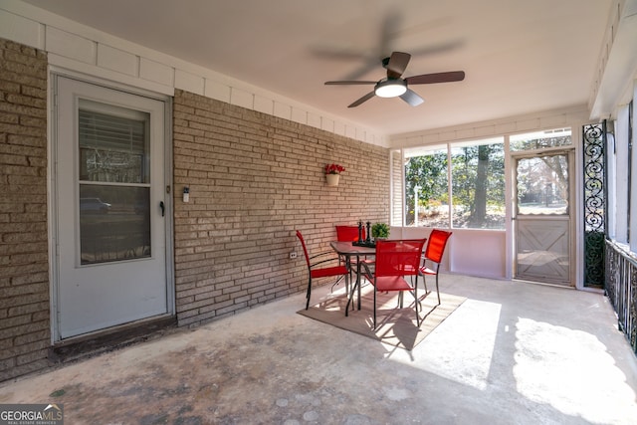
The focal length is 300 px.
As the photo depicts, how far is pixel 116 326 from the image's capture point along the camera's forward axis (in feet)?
9.13

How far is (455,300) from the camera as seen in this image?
4.04 meters

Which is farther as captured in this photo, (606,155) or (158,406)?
(606,155)

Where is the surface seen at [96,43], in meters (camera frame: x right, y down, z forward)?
(-1.98, -1.50, 2.65)

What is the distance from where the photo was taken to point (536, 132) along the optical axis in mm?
4973

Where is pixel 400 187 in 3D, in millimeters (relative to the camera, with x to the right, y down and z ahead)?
(1812, -549, 6570)

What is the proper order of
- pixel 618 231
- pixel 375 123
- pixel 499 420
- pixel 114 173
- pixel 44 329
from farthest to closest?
pixel 375 123 → pixel 618 231 → pixel 114 173 → pixel 44 329 → pixel 499 420

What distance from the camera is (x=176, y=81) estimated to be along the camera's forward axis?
10.4 ft

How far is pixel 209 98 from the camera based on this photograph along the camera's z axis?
135 inches

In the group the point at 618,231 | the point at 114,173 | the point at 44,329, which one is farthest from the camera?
the point at 618,231

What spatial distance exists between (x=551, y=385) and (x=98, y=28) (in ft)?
15.2

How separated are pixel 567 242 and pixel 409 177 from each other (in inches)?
114

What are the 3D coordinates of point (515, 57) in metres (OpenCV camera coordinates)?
(2.05, -1.62, 3.11)

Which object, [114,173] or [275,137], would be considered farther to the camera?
[275,137]

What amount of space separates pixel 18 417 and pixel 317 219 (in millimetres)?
3664

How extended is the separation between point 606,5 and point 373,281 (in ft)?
9.97

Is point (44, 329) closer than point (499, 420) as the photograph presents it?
No

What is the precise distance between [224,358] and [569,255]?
5343 mm

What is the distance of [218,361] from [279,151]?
2.72 metres

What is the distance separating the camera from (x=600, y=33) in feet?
8.70

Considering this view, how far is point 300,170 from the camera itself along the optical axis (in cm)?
451

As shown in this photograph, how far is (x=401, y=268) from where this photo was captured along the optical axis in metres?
3.25

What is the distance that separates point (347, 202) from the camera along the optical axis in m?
5.45
